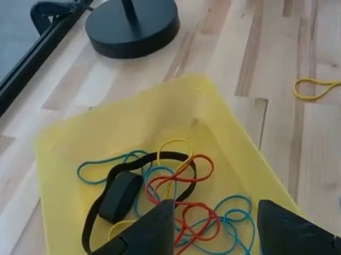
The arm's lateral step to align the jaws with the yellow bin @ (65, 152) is 14.8 centimetres left.
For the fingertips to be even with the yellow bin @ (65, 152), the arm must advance 20.0 centimetres.
